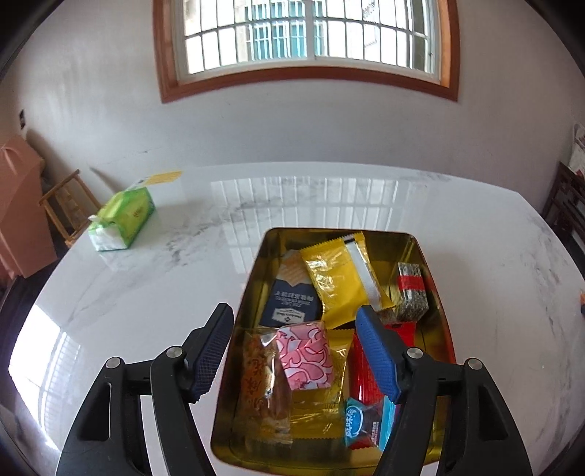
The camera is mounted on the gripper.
### Please tell me whether the spot at (183,159) or the spot at (376,73) is farther from the camera.
the spot at (183,159)

### What's nearer the camera in this picture, the spot at (119,282) or the spot at (348,427)?
the spot at (348,427)

### Taking depth into account, what's the distance between the spot at (119,282) and the spot at (233,119)?
947 millimetres

### How far off is the spot at (135,193) from whoever took this picture?
357 millimetres

### What is the Euclidean distance between the spot at (376,73) and the spot at (193,171)?
900 millimetres

### delta depth the spot at (233,119) vs the spot at (193,171)?
385 millimetres

### Checking: how far is the spot at (183,159) from the spot at (135,193)?
845 millimetres

